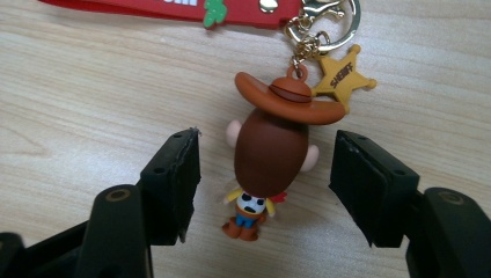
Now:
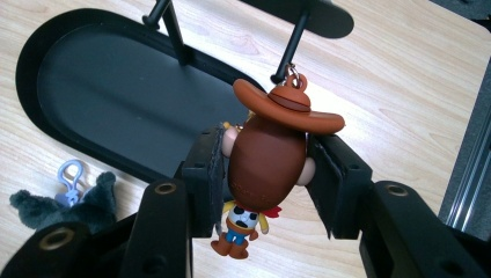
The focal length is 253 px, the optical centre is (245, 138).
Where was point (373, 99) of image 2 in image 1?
out of view
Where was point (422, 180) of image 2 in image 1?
out of view
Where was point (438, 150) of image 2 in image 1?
out of view
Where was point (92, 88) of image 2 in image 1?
out of view
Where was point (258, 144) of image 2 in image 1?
moved
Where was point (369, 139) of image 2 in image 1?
out of view
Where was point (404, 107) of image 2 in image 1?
out of view
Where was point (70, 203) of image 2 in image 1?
out of view
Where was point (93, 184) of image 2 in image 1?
out of view
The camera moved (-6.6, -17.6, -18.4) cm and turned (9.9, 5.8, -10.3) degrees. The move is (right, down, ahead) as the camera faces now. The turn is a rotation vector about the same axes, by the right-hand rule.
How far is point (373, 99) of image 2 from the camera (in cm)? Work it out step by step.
Same point in image 1: out of view, so can't triangulate
Depth by eye ≈ 32.7 cm
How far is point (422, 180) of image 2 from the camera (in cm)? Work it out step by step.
Same point in image 1: out of view, so can't triangulate
Depth by eye ≈ 32.3 cm
